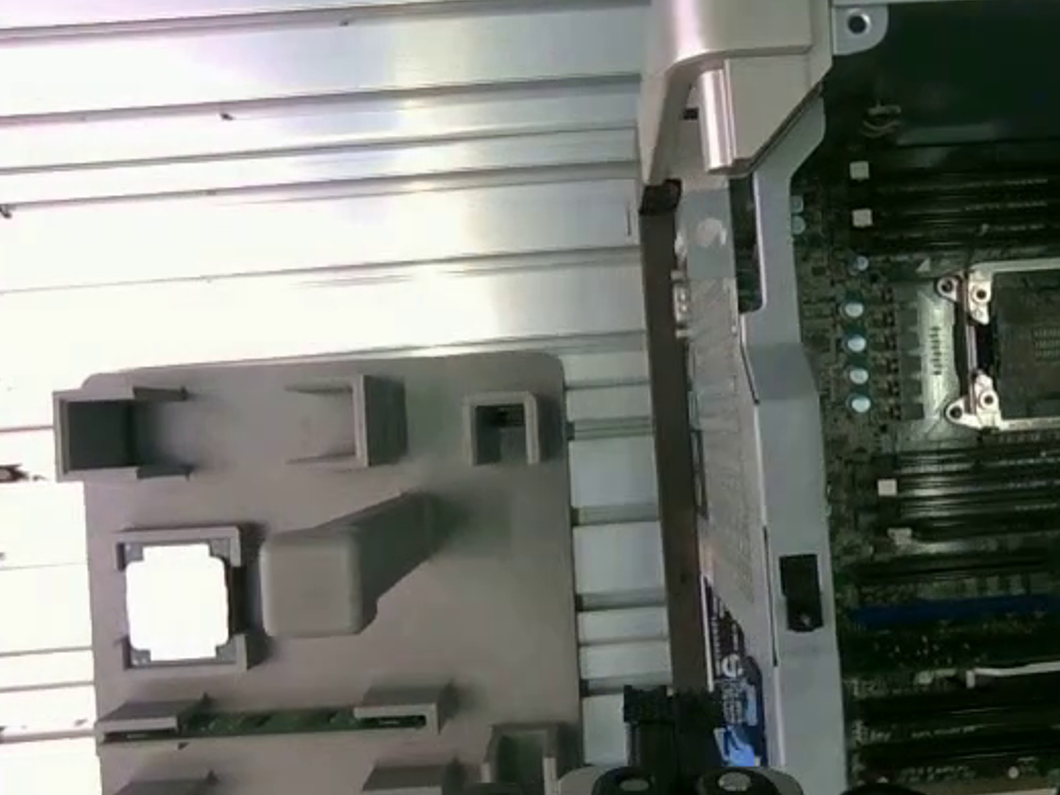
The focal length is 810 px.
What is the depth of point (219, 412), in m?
0.362
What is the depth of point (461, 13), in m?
0.370
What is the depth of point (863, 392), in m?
0.356
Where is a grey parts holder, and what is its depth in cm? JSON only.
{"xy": [441, 612], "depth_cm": 36.6}
